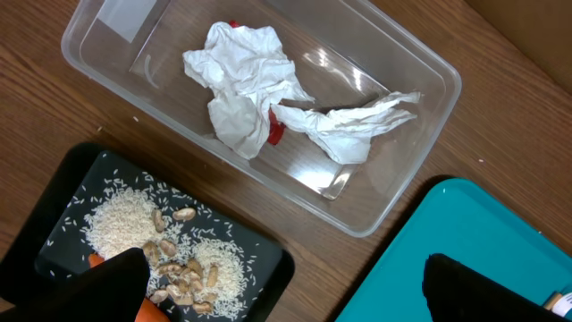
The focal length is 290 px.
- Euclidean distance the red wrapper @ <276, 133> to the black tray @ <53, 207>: 26 cm.
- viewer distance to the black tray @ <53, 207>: 32 cm.
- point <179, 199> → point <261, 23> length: 23 cm.
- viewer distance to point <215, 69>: 30 cm.
